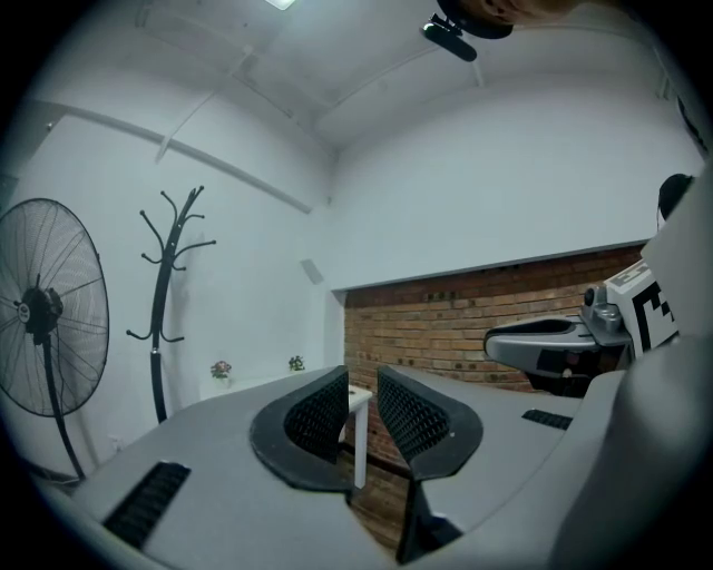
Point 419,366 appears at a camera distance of 96.0 cm.
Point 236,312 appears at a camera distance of 91.5 cm.
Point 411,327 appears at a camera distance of 104.8 cm.
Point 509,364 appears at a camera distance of 11.3 cm.
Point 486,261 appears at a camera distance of 73.8 cm.
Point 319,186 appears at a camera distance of 153.4 cm.
